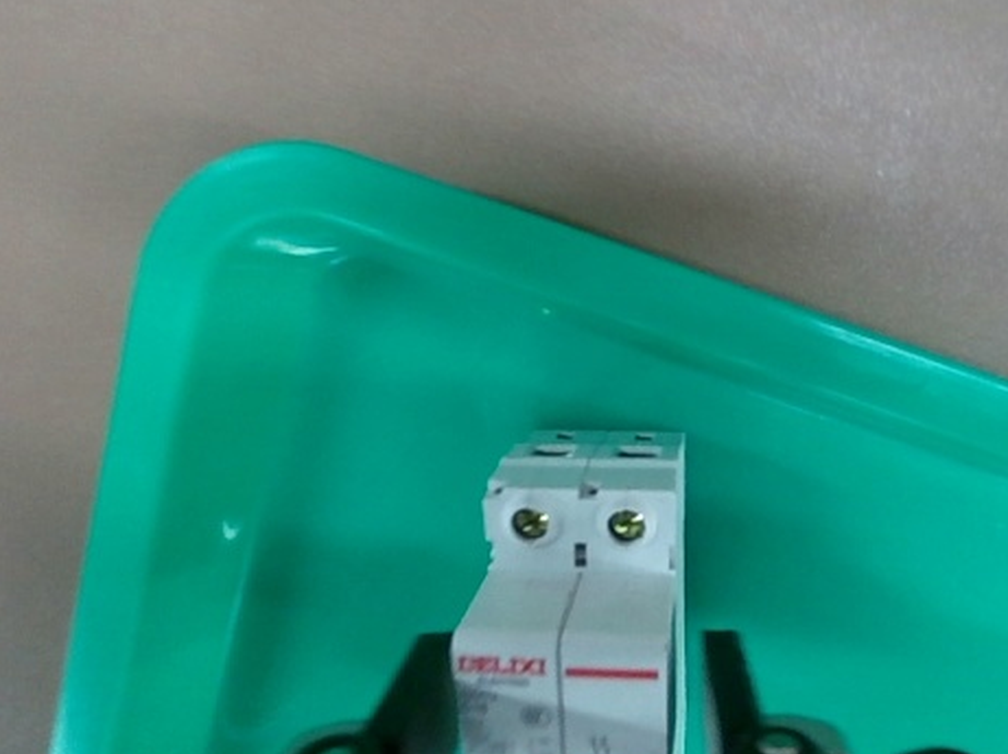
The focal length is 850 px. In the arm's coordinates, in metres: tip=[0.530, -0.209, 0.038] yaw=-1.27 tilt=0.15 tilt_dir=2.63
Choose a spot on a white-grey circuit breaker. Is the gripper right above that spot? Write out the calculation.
White-grey circuit breaker: at (578, 678)
Spot straight below the gripper: (577, 674)
Error right in the image: about 0.004 m
Error up in the image: about 0.014 m
Image right, in the arm's axes = (cos(yaw), sin(yaw)) = (cos(-1.27), sin(-1.27)) = (0.296, -0.955)
Image up, in the arm's axes = (-sin(yaw), cos(yaw)) = (0.955, 0.296)
Move = error right * image right + error up * image up = 0.004 * (0.296, -0.955) + 0.014 * (0.955, 0.296) = (0.015, 0.000) m
New position = tip + move = (0.530, -0.209) + (0.015, 0.000) = (0.545, -0.209) m
Distance to move = sqrt(0.015^2 + 0.000^2) = 0.015 m
Lined up (within 0.02 m)? 0.015 < 0.02, so yes
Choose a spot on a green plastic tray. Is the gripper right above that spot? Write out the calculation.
Green plastic tray: at (978, 562)
Spot straight below the gripper: (577, 674)
Error right in the image: about 0.087 m
Error up in the image: about 0.007 m
Image right, in the arm's axes = (cos(yaw), sin(yaw)) = (cos(-1.27), sin(-1.27)) = (0.296, -0.955)
Image up, in the arm's axes = (-sin(yaw), cos(yaw)) = (0.955, 0.296)
Move = error right * image right + error up * image up = 0.087 * (0.296, -0.955) + 0.007 * (0.955, 0.296) = (0.032, -0.081) m
New position = tip + move = (0.530, -0.209) + (0.032, -0.081) = (0.562, -0.290) m
Distance to move = sqrt(0.032^2 + (-0.081)^2) = 0.087 m
Lined up (within 0.02 m)? 0.087 >= 0.02, so no
